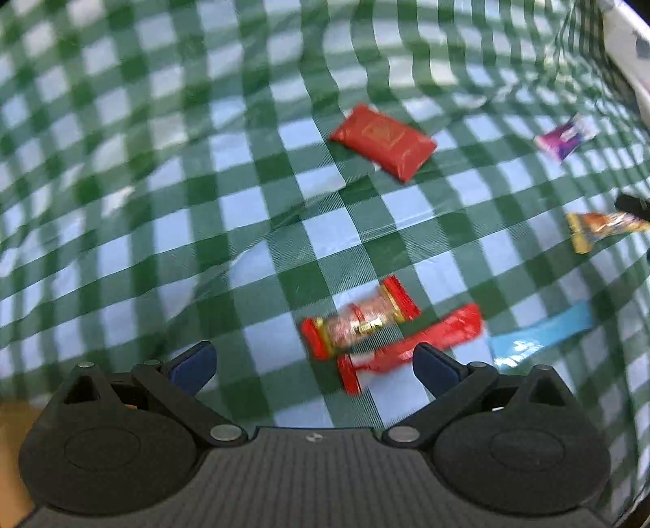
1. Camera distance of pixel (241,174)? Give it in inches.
Around 8.5 inches.
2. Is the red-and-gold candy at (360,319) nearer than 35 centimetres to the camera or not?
Yes
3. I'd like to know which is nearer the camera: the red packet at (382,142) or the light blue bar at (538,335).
The light blue bar, by the look of it.
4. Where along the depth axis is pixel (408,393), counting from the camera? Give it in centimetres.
Looks like 16.1 centimetres.
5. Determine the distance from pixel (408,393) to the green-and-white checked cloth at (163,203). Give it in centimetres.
Looks like 21.7 centimetres.
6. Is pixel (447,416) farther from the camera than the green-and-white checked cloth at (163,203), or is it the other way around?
The green-and-white checked cloth at (163,203) is the farther one.
